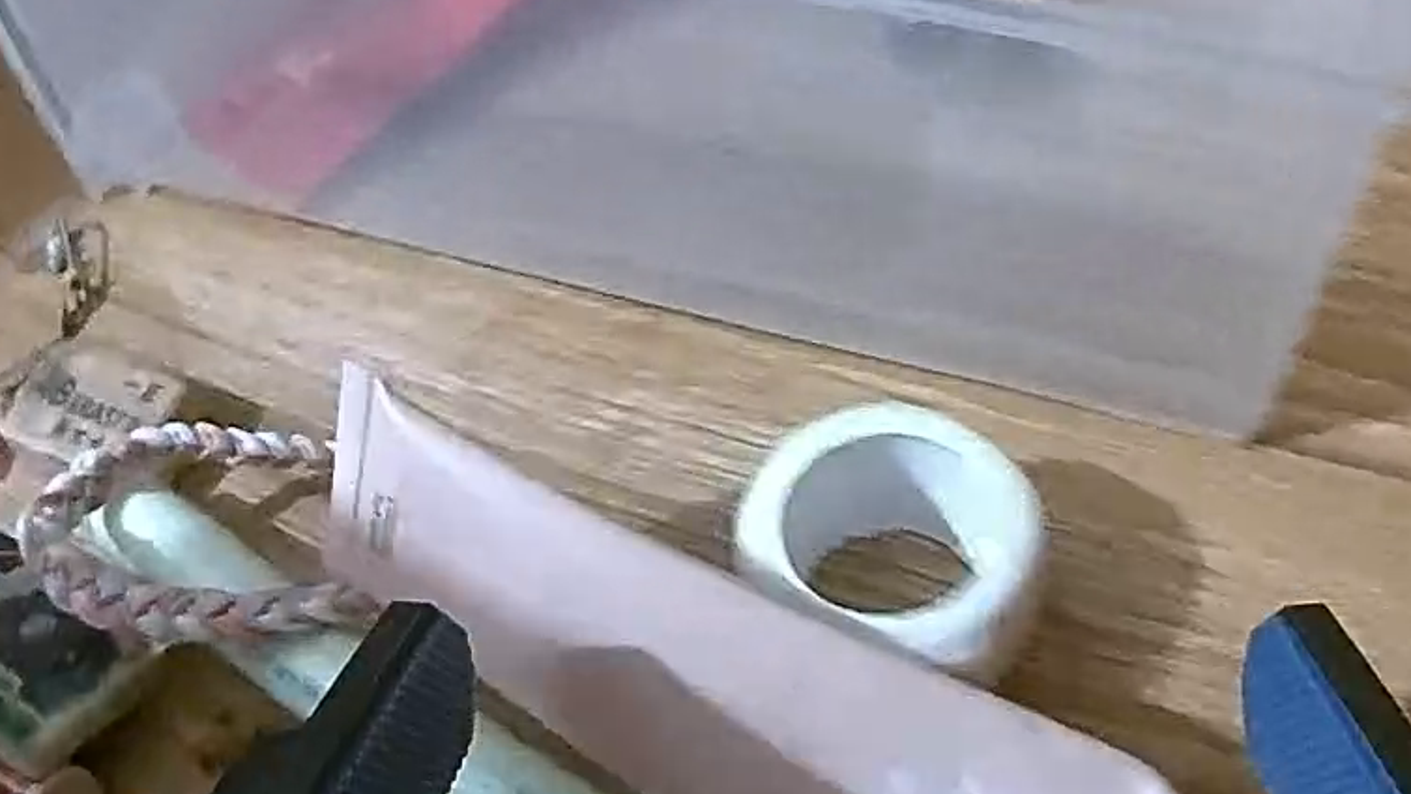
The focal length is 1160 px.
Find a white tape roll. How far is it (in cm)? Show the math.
Pixel: (867, 470)
Endpoints: (762, 465), (1039, 584)
Span in the image = sqrt((1039 - 762)^2 + (584 - 465)^2) = 301 px
Real span: about 3.8 cm
Distance from the camera = focal length * real span / span in the image = 1160 * 3.8 / 301 = 14.6 cm
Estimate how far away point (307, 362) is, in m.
0.194
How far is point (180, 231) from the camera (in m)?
0.219
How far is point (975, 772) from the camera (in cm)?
11.7
